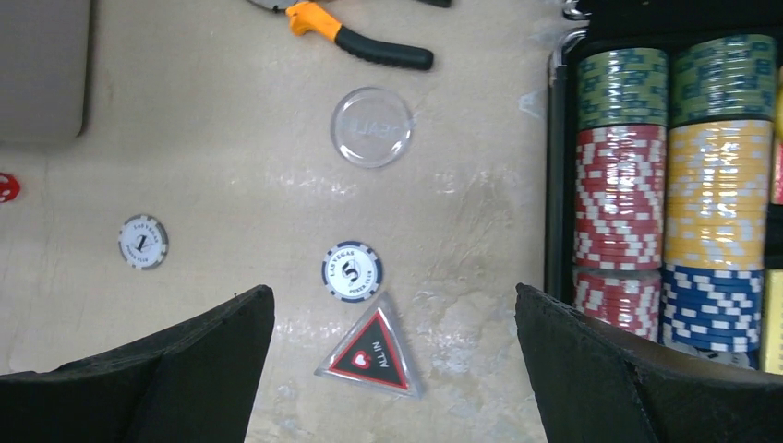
Tell me if the triangle token is further right than the fingers. Format: JSON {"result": false}
How far in front of the tool tip does the triangle token sit along the approach axis, ignoring sideways offset in cm? Format: JSON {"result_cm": 3.1}
